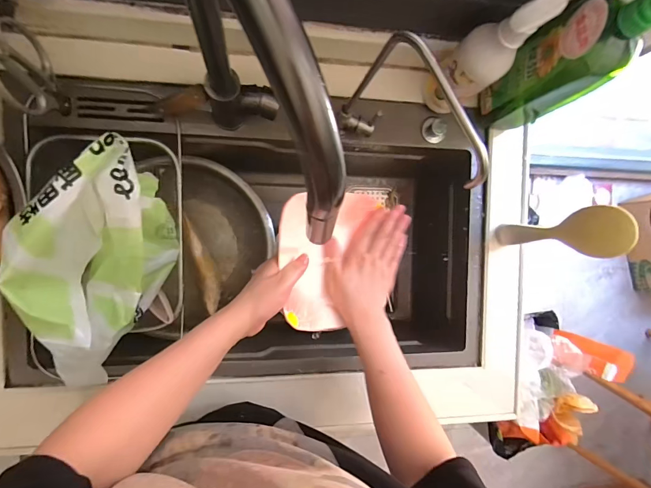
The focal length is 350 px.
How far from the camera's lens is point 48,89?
1.551 feet

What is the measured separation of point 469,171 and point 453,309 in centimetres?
25.2

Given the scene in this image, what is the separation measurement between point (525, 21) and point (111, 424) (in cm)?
57.1

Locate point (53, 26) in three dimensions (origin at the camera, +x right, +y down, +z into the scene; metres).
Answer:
(-0.374, -0.299, 0.483)

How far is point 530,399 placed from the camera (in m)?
0.663

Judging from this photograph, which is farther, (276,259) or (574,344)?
(574,344)

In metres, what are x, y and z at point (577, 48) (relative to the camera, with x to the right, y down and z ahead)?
(0.287, -0.223, 0.417)

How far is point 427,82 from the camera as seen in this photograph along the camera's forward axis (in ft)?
1.886

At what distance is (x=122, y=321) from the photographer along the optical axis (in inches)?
17.75

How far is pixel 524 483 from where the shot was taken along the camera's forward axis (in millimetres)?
1469

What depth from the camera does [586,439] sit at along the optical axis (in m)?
1.796

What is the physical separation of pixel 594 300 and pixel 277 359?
168.1 centimetres

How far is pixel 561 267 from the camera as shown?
1640mm

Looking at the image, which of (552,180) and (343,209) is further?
(552,180)

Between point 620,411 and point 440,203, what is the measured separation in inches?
66.88

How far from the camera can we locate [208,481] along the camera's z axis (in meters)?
0.316

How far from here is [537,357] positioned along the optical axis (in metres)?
0.691

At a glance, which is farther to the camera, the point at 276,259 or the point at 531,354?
the point at 531,354

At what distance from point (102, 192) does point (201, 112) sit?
196 mm

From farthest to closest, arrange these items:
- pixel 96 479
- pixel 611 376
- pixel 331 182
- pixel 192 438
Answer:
pixel 611 376
pixel 192 438
pixel 96 479
pixel 331 182

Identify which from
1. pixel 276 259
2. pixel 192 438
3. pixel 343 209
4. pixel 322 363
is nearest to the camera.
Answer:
pixel 192 438

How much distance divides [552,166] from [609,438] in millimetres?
1351

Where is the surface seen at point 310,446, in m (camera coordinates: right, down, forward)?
(-0.017, 0.221, 0.374)
